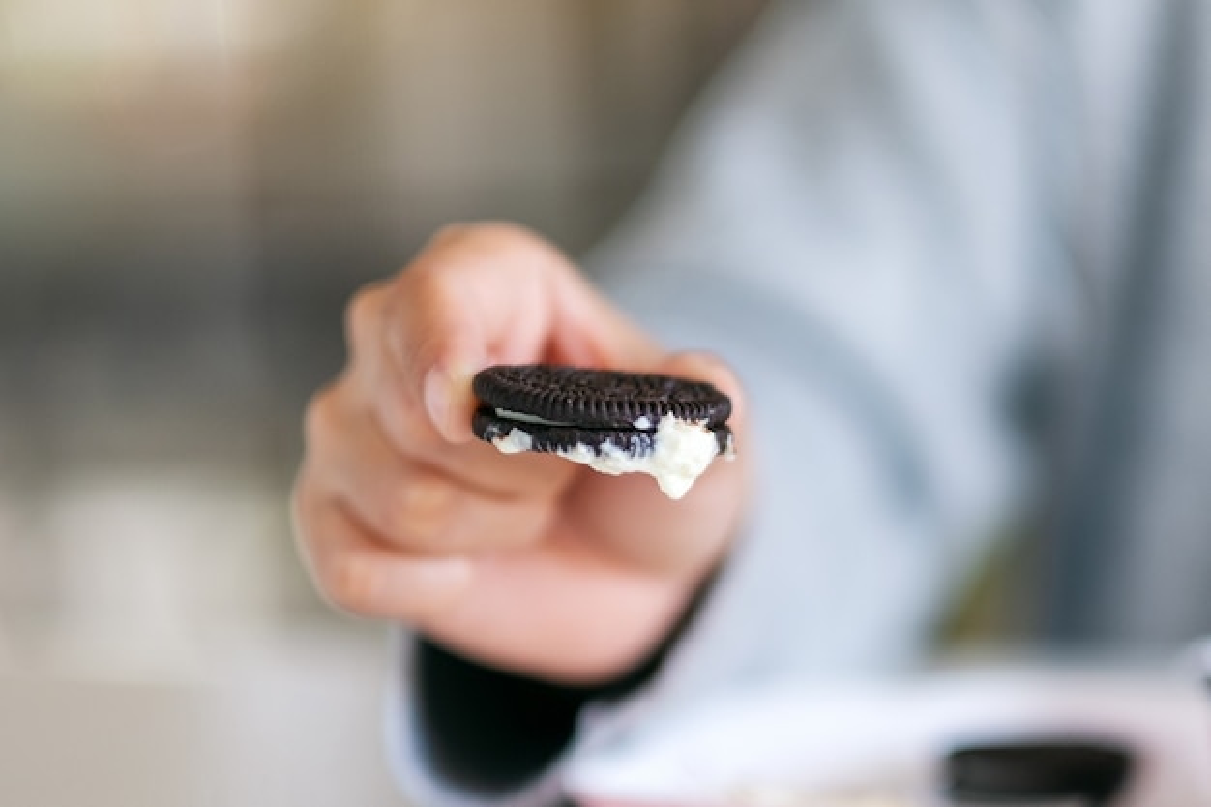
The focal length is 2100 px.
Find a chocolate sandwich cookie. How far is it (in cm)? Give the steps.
Location: (606, 418)
Opposite edges: (476, 395), (730, 438)
Size in the image = sqrt((730 - 476)^2 + (438 - 395)^2) = 258 px
Physical size: about 4.4 cm
Distance = focal length * physical size / size in the image = 2100 * 4.4 / 258 = 35.8 cm
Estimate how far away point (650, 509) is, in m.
0.473
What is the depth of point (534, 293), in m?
0.470
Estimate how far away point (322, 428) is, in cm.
48.4
